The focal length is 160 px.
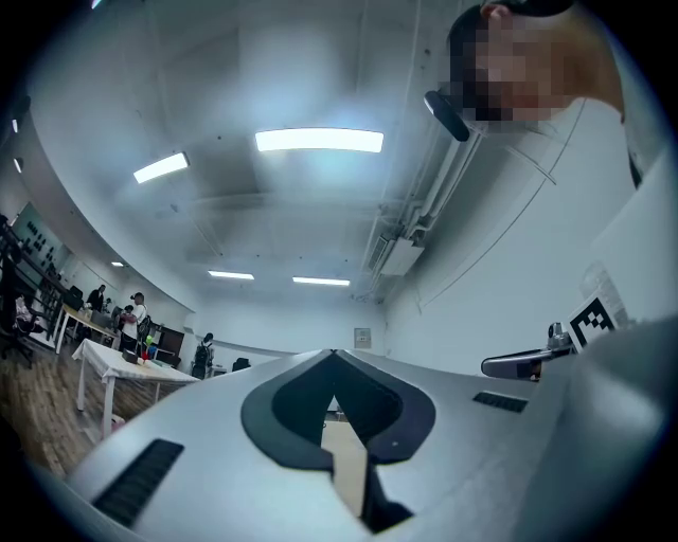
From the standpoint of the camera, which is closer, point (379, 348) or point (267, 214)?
point (267, 214)

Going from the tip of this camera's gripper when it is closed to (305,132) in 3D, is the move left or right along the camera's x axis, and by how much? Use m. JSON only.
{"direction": "left", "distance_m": 0.288}

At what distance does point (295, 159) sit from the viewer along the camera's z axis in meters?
1.994

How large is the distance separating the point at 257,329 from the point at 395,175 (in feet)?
16.218

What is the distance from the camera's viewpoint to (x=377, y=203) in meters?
2.564

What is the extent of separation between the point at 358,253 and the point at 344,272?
80.4 cm

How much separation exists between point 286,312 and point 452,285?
4.176 m

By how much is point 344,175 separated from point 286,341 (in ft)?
13.822

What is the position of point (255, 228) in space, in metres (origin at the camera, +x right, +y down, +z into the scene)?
(-1.672, -0.895, 3.053)

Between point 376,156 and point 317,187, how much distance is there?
1.026 metres

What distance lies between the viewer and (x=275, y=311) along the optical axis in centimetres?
451.9

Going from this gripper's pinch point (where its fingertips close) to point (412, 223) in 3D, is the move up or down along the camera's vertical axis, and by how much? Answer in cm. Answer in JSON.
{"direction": "up", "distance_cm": 73.5}

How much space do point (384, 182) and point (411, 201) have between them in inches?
22.07

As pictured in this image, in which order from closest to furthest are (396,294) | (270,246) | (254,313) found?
(270,246) < (396,294) < (254,313)

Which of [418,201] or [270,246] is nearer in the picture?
[418,201]

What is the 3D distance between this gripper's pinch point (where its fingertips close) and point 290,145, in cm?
177.5

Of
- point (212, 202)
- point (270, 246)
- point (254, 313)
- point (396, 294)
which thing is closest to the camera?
point (212, 202)

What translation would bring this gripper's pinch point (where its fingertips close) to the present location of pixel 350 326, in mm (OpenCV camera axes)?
(389, 1553, 4330)

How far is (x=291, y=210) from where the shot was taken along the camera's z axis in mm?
2572

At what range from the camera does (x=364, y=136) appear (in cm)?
118.6

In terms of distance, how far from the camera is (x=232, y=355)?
3.797m

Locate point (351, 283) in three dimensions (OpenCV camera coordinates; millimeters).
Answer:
(417, 343, 4450)

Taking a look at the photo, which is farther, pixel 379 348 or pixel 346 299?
pixel 346 299

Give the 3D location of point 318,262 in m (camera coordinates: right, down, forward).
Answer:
(-0.441, -0.222, 3.874)

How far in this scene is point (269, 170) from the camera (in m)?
2.123

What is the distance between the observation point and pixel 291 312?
4539mm

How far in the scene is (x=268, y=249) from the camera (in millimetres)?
3561
